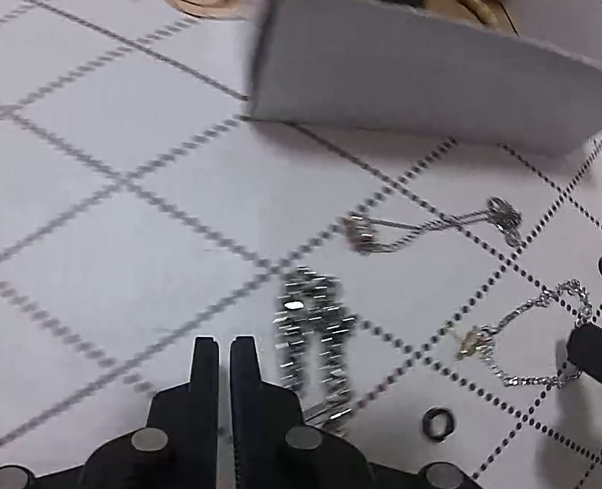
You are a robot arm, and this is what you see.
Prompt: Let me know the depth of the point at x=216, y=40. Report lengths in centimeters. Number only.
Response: 18.6

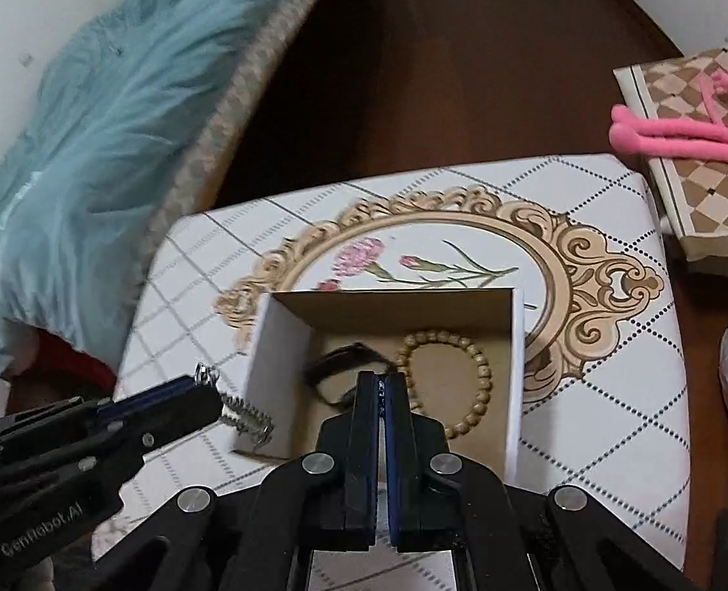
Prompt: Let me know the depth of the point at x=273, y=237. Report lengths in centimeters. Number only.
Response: 41.7

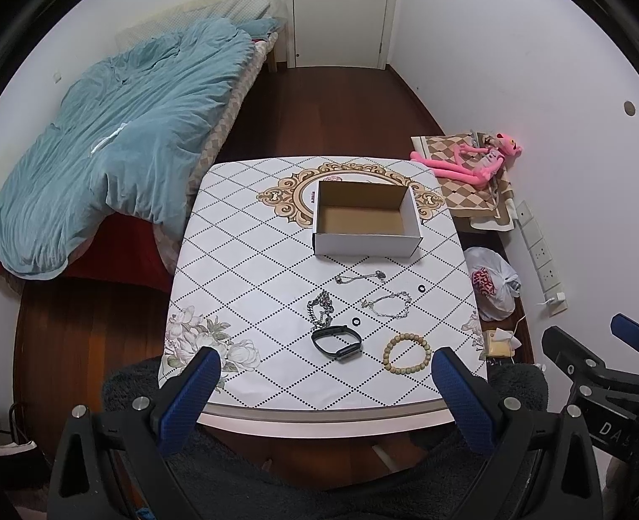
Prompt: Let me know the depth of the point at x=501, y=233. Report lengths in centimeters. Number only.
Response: 91.0

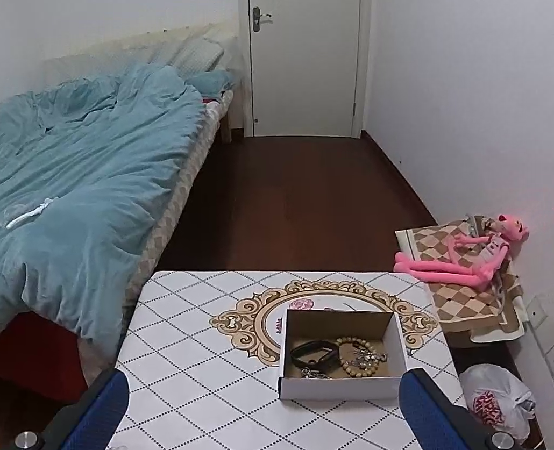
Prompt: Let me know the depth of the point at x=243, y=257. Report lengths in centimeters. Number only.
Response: 137.1

